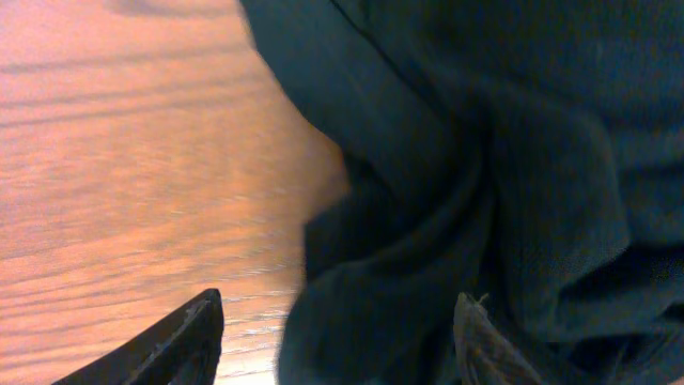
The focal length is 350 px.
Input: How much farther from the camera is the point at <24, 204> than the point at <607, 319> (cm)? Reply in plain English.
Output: Looks like 3.5 cm.
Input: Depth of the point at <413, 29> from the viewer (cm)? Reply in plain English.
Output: That's 16.0 cm.
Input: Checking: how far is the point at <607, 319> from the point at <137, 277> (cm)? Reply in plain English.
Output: Roughly 19.5 cm in a straight line.
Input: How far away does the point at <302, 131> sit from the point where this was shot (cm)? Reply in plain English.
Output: Estimated at 16.1 cm.
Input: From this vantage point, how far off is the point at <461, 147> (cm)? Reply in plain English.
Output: Around 15.0 cm.
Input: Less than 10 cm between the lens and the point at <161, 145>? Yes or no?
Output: no
